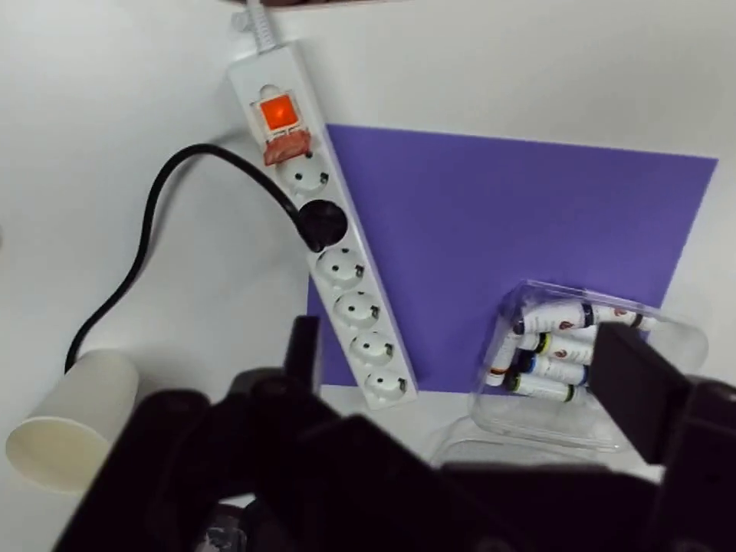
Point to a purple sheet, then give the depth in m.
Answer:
(522, 207), 0.478 m

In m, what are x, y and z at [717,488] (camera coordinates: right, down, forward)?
(0.051, 0.031, 0.084)

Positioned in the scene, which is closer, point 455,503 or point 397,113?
point 455,503

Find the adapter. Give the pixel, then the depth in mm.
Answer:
(339, 268), 460 mm

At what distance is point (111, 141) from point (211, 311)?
0.169 metres

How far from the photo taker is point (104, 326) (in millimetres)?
517

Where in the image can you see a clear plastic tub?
(530,421)

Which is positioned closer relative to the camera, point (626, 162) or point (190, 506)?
point (190, 506)

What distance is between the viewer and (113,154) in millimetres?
438

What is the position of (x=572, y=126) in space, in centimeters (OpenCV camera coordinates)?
(16.1, -11.8, 44.8)

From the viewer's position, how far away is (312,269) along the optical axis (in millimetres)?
459

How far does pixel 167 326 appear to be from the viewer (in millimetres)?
520

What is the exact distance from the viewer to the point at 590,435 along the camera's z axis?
0.579m

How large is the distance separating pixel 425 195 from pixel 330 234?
0.313 ft

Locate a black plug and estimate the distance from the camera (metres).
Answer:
(325, 222), 0.418 metres

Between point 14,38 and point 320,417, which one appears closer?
point 320,417

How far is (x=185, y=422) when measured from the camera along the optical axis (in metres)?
0.103

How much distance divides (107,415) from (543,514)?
451 millimetres

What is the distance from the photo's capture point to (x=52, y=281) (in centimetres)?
48.9

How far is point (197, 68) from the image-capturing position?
1.348ft

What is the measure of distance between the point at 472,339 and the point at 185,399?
452mm
